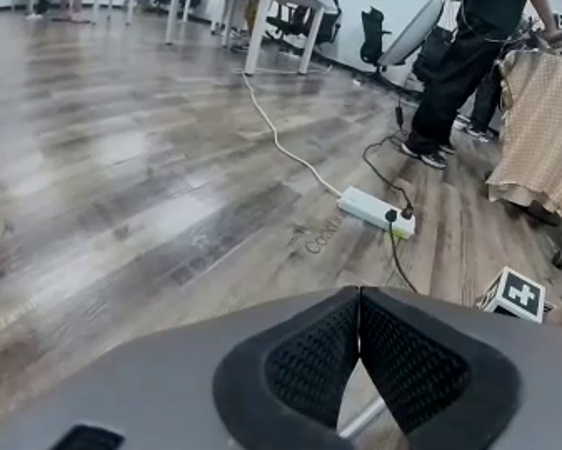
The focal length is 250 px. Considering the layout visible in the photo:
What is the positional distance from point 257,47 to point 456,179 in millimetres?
1566

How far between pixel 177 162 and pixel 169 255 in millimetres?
322

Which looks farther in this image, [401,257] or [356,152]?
[356,152]

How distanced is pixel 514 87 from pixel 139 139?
1.565 meters

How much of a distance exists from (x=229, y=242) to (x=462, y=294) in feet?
1.808

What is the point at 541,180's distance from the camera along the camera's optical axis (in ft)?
2.257

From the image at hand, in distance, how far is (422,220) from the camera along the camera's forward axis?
2.383 feet

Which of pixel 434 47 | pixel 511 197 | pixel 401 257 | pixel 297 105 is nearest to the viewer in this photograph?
pixel 401 257

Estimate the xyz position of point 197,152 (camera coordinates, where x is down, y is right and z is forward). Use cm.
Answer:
(-21.0, -26.0, 76.5)

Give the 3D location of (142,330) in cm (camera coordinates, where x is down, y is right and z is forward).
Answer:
(16.1, -20.8, 37.8)

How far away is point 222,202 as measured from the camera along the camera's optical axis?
0.623 metres

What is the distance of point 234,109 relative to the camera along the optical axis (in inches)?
43.12

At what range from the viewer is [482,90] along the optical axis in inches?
77.02

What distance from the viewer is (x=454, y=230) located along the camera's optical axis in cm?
71.7

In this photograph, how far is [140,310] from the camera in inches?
15.77

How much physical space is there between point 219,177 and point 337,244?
0.359 metres

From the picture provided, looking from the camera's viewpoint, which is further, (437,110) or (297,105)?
(297,105)

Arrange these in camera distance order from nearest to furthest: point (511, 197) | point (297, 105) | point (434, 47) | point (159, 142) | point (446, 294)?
point (446, 294)
point (159, 142)
point (511, 197)
point (297, 105)
point (434, 47)

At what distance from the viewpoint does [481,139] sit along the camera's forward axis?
209.6 cm

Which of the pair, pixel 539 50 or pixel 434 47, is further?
pixel 434 47

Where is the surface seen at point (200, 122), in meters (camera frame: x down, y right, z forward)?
(-0.370, -0.317, 0.921)

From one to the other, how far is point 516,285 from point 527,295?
19 mm

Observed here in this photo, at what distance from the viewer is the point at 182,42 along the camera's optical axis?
222.6 cm
